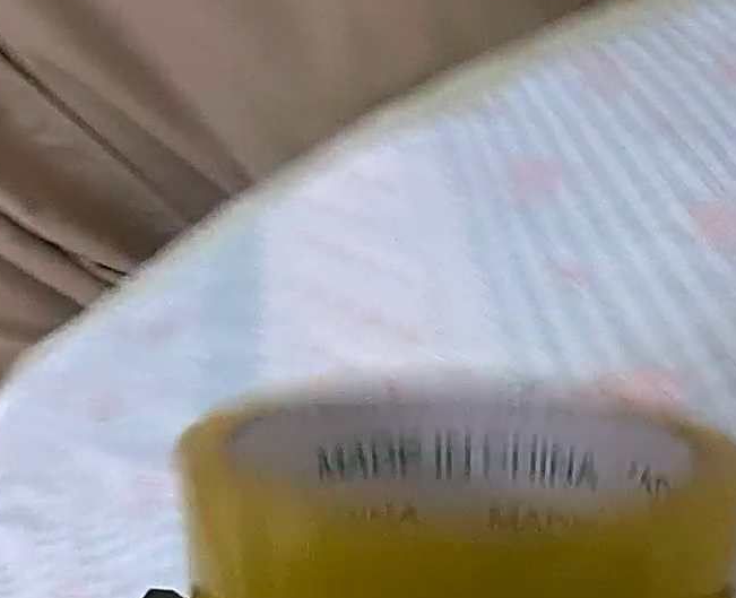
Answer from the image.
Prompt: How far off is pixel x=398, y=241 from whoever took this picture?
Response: That's 50.4 centimetres.

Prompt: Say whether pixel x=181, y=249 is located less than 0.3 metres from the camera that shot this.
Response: no

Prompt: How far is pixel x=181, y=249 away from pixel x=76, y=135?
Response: About 24.1 centimetres apart.

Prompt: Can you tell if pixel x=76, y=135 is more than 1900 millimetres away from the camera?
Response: no

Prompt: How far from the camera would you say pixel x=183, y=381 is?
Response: Maybe 56.2 centimetres.

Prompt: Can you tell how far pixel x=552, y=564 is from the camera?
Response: Roughly 7.2 centimetres from the viewpoint.

